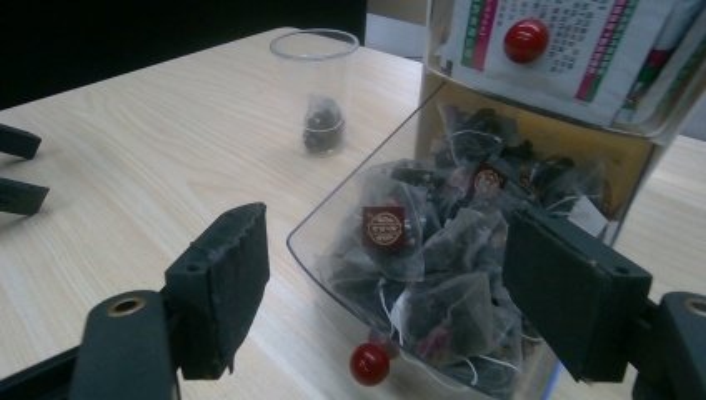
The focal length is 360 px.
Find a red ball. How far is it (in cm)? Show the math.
Pixel: (528, 34)
Edges: (505, 40), (548, 40)
Size in pixels = 548 - 505 = 43 px
Actual size ~ 1.7 cm
Distance from the camera = focal length * actual size / size in pixels = 360 * 1.7 / 43 = 14.2 cm
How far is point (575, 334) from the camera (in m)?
0.071
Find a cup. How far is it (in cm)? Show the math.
Pixel: (322, 44)
Edges: (309, 28), (342, 145)
Size in pixels = sqrt((342 - 309)**2 + (145 - 28)**2) = 122 px
Actual size ~ 10.4 cm
Distance from the camera = focal length * actual size / size in pixels = 360 * 10.4 / 122 = 30.7 cm
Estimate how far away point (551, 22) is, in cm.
14.8
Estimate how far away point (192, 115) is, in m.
0.393
